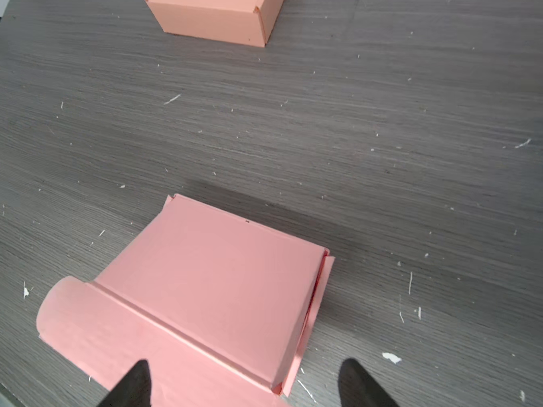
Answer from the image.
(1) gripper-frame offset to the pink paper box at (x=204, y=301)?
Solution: Left by 2.7 cm, down by 3.9 cm and forward by 7.6 cm
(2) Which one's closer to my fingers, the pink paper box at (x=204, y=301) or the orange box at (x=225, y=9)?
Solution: The pink paper box
